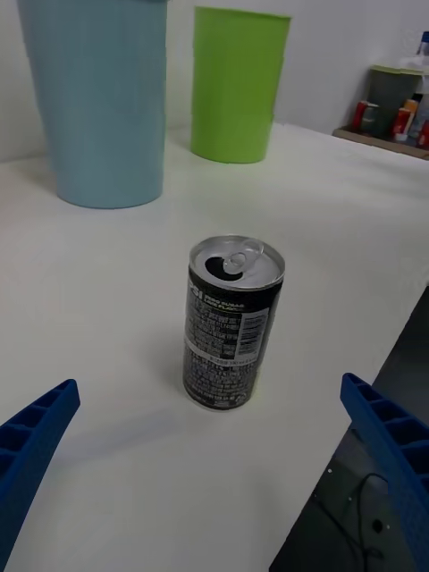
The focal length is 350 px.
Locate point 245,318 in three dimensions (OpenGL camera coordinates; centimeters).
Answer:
(1.7, -1.6, -18.1)

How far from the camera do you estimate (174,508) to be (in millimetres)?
181

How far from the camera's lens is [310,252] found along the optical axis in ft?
1.325

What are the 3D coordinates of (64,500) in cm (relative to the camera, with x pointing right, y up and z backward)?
(-7.7, -11.1, -18.0)

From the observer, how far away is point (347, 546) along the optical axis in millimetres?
770

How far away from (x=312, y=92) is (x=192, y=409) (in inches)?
50.22

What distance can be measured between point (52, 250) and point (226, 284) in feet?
0.876

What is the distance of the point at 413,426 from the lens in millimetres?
114

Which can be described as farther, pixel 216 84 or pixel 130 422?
pixel 216 84

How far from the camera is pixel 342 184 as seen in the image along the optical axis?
23.53 inches

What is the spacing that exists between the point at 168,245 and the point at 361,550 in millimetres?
815

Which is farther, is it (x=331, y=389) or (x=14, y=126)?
(x=14, y=126)

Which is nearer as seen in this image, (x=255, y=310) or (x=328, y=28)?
(x=255, y=310)

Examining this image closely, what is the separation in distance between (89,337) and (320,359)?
0.181 meters

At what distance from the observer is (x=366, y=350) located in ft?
0.934

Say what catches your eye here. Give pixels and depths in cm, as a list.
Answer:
- can (231, 322): 18.3 cm

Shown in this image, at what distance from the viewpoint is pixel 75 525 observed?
0.565ft

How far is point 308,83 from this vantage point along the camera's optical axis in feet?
3.770
